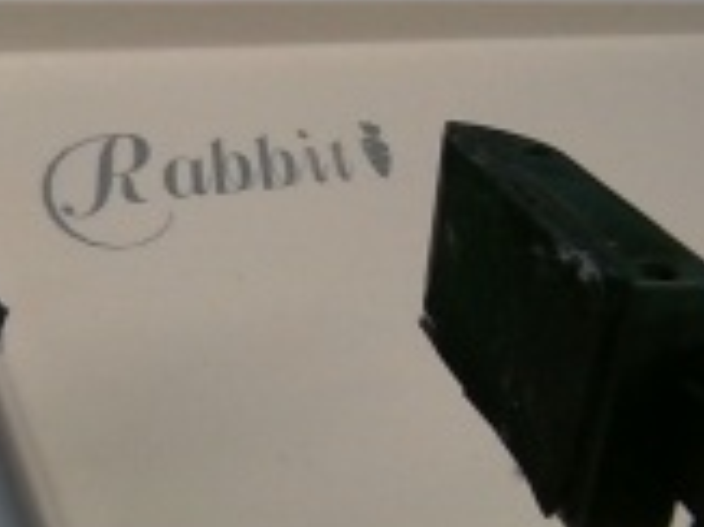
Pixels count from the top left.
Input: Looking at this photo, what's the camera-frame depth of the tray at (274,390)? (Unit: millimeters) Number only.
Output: 185
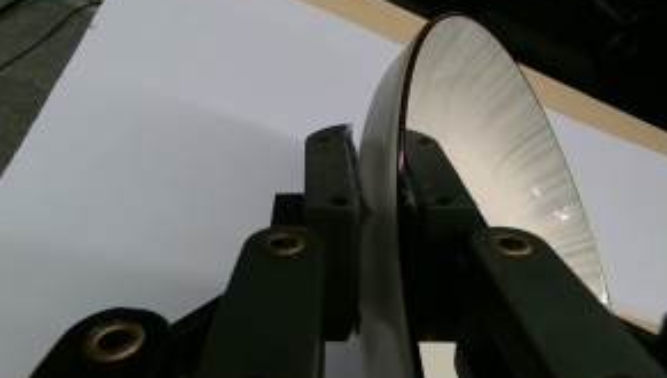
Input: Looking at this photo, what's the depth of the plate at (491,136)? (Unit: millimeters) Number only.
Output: 197
